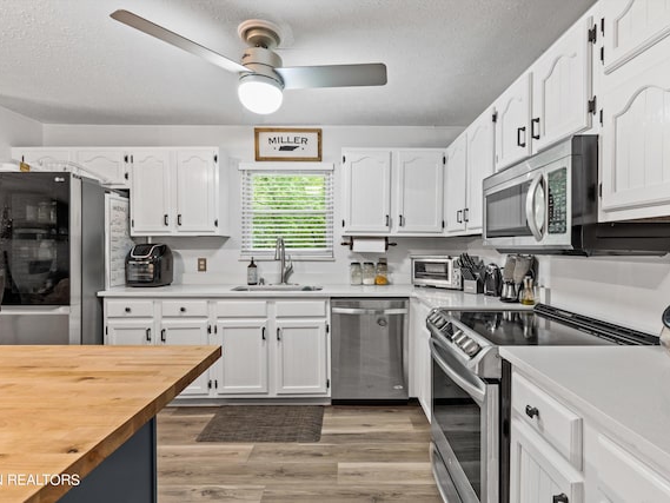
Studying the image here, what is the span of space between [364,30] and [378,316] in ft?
6.46

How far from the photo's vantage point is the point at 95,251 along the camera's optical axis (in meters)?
3.11

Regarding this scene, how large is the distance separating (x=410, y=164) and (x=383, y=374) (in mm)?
1761

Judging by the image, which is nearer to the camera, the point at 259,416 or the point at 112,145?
the point at 259,416

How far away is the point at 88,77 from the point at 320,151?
1851 millimetres

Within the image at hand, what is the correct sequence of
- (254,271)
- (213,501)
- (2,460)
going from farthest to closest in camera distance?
(254,271) → (213,501) → (2,460)

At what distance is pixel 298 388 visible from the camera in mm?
3145

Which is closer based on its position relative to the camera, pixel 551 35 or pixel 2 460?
pixel 2 460

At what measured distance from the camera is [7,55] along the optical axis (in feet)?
8.17

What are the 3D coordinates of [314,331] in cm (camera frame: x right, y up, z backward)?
(-15, -63, -315)

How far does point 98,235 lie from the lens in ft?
10.3

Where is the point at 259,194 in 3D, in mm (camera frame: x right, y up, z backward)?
(-714, 539, -3820)

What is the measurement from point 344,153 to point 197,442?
2.45 meters

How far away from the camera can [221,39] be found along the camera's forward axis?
7.33 feet

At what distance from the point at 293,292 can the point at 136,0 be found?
2051mm

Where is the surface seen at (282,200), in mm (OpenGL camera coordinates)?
(-502, 484, -3821)

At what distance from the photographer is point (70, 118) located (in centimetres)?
365

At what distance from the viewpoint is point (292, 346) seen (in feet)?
10.3

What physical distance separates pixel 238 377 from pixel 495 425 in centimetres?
224

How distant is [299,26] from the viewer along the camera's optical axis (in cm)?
208

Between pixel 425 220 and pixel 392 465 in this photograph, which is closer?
pixel 392 465

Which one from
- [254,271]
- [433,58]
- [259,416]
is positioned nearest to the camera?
[433,58]

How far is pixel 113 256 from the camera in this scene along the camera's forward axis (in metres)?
3.30
